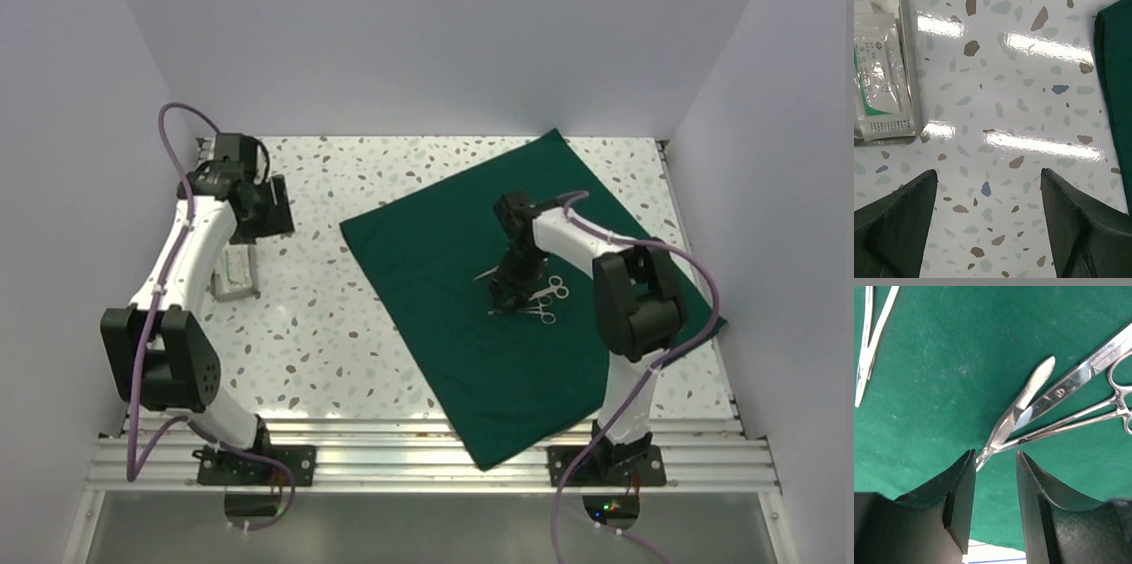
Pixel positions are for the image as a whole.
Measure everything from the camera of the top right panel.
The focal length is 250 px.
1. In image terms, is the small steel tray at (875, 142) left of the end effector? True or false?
True.
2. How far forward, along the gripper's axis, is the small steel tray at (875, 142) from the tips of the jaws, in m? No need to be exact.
0.10
